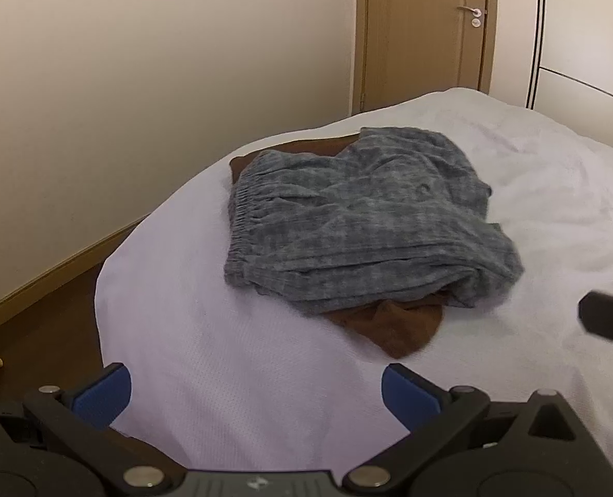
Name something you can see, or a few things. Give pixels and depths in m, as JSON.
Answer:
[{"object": "bed", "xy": [244, 357], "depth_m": 0.351}, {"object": "brown garment", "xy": [398, 326], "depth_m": 0.294}]

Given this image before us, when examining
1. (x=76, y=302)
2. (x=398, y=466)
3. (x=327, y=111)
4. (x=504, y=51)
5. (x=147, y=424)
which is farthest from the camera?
(x=327, y=111)

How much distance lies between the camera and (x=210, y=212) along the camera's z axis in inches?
17.62

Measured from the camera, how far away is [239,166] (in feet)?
1.540

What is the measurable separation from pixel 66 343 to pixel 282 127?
1660 millimetres

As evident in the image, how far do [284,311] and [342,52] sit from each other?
8.378 ft

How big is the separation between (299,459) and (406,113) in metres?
0.788

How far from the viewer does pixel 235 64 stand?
1.715m

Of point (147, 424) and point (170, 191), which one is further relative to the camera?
point (170, 191)

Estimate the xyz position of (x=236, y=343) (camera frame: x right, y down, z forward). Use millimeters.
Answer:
(-66, 91, 358)

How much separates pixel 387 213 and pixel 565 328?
20.6 cm

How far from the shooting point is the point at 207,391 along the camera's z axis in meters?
0.359

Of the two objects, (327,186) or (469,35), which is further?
(469,35)

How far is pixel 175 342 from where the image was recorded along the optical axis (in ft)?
1.257

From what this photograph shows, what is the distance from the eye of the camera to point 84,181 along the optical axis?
50.64 inches

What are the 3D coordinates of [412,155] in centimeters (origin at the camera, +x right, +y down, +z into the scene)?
(12.3, -10.7, 42.4)

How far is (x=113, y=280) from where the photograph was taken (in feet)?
1.507

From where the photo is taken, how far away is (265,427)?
333 mm
